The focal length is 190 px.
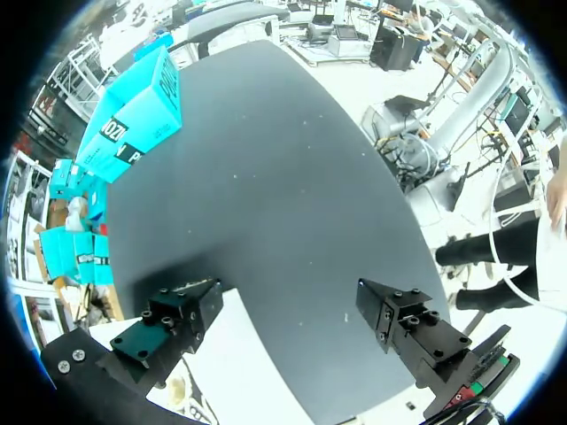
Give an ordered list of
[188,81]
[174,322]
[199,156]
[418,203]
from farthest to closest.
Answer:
[418,203], [188,81], [199,156], [174,322]

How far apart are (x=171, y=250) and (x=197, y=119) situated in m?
0.316

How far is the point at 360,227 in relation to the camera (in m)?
0.302

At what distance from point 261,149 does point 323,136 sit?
0.125m

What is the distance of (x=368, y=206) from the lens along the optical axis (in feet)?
1.015

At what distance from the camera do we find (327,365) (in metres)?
0.245

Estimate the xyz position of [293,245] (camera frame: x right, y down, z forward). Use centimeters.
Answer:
(0.6, 4.4, 29.8)

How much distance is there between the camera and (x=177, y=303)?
0.198ft

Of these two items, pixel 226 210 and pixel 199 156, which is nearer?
pixel 226 210

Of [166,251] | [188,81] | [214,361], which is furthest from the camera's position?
[188,81]

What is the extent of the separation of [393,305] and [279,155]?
1.047ft

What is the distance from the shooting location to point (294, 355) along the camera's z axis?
0.252m

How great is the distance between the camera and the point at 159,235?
0.311m

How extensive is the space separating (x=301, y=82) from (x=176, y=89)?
1.235ft

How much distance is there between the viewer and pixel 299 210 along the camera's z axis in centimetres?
31.2

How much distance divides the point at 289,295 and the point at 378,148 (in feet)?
3.528

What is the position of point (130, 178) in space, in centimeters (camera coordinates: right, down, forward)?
(-41.6, -10.5, 34.9)

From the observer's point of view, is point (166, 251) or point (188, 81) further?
point (188, 81)

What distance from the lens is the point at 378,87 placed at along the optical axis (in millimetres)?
1344

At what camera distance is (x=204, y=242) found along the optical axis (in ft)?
1.001

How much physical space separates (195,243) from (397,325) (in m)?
0.325

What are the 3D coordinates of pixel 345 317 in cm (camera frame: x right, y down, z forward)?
(9.0, 16.2, 26.7)

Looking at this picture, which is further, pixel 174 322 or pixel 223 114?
pixel 223 114
